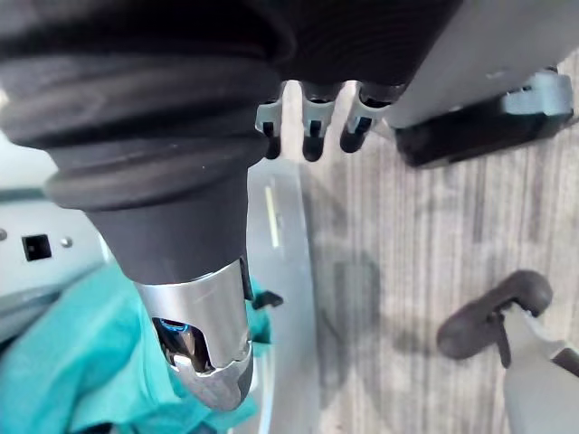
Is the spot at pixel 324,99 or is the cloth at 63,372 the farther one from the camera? the cloth at 63,372
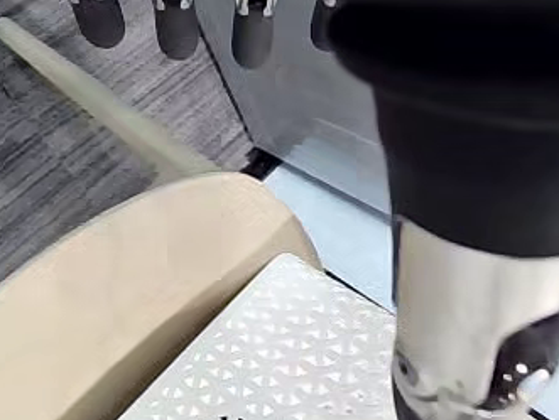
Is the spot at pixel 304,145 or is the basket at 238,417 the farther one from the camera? the spot at pixel 304,145
